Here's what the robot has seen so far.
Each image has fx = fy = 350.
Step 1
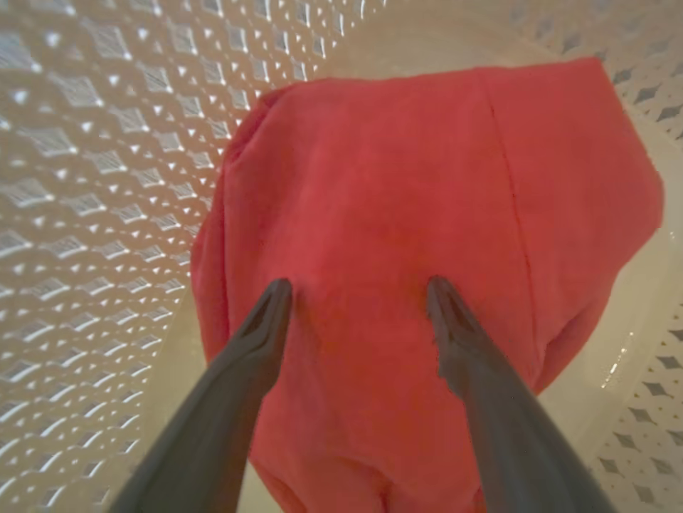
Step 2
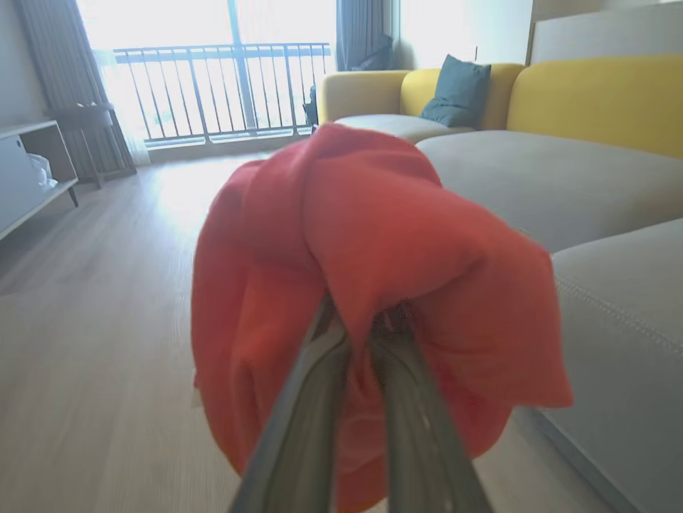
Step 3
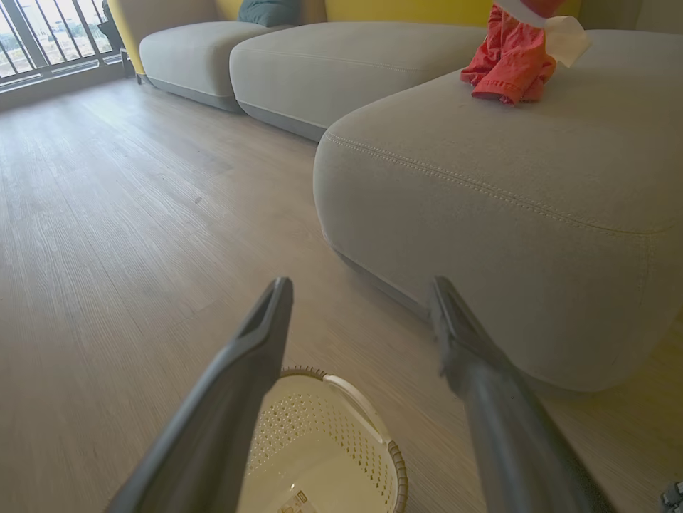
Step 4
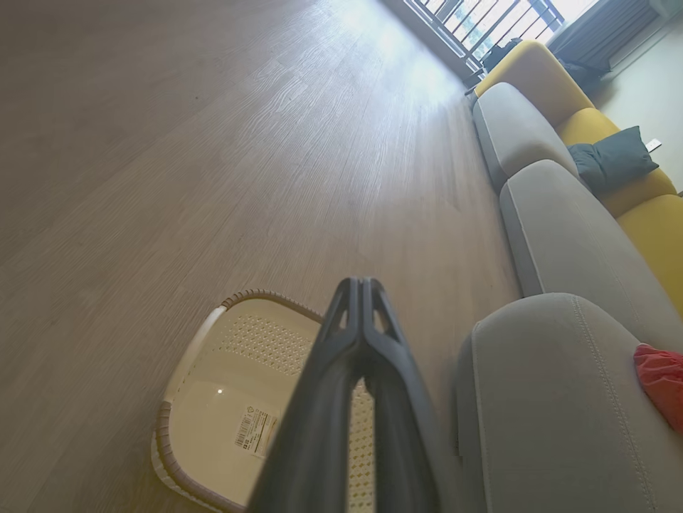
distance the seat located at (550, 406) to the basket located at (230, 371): 49.4 centimeters
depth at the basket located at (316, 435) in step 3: 52.5 centimeters
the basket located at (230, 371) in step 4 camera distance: 52.4 centimeters
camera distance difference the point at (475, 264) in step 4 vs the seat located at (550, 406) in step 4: 68.5 centimeters
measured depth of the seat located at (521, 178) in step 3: 38.3 centimeters
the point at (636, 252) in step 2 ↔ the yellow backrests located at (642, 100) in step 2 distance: 93.8 centimeters
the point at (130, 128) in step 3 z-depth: 183.5 centimeters
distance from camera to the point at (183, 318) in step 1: 15.4 centimeters
